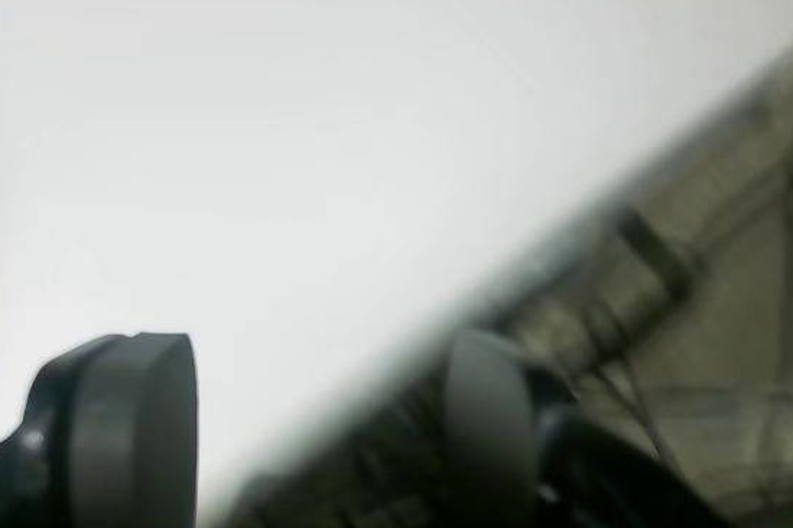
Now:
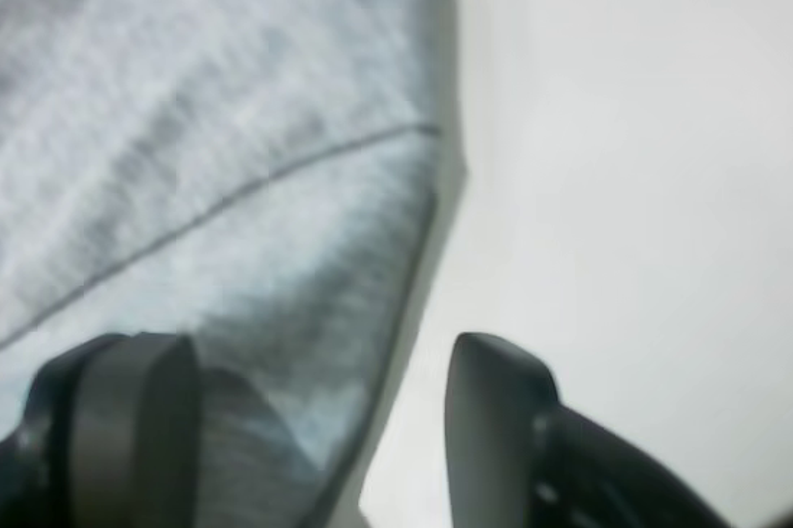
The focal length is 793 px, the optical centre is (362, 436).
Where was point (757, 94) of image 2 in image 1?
[241, 252]
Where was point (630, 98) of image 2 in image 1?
[154, 244]
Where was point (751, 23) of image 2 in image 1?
[241, 200]
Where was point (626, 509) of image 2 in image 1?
on the gripper
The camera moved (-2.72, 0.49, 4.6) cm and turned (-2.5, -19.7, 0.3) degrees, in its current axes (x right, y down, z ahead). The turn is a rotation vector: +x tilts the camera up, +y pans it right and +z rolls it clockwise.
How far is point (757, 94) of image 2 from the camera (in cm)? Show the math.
In image 1: (241, 252)
Lens distortion: small
Corrected for the turn = (241, 252) rotated by (2.5, 19.7, -0.3) degrees = (516, 213)
Shift in x = 516 - 757 = -241 px
Pixels from centre = 516 - 362 = 154 px
Depth = (focal length · move right - pixels from centre · move ahead) / shift = (793 · (-2.72) - 154 · 4.6) / (-241) = (-2156.96 - 708.4) / (-241) = -2865.36 / (-241) = 11.9 cm
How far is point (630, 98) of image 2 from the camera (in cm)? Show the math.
In image 1: (154, 244)
Lens distortion: small
Corrected for the turn = (154, 244) rotated by (2.5, 19.7, -0.3) degrees = (430, 213)
Shift in x = 430 - 630 = -200 px
Pixels from centre = 430 - 362 = 68 px
Depth = (focal length · move right - pixels from centre · move ahead) / shift = (793 · (-2.72) - 68 · 4.6) / (-200) = (-2156.96 - 312.8) / (-200) = -2469.76 / (-200) = 12.3 cm
